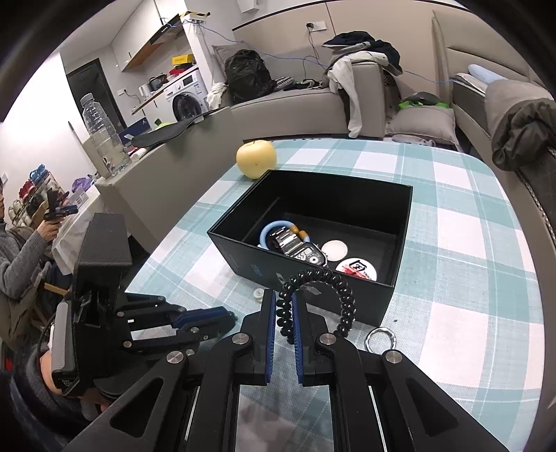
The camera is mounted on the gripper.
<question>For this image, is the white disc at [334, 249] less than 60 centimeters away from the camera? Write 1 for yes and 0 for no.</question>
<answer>1</answer>
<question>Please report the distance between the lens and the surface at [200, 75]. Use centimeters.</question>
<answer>142.1 centimeters.</answer>
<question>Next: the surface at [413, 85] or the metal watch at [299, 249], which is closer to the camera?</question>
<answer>The metal watch at [299, 249].</answer>
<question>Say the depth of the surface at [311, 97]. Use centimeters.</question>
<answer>109.3 centimeters.</answer>
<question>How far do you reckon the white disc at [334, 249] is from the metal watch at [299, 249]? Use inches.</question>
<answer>1.6 inches.</answer>
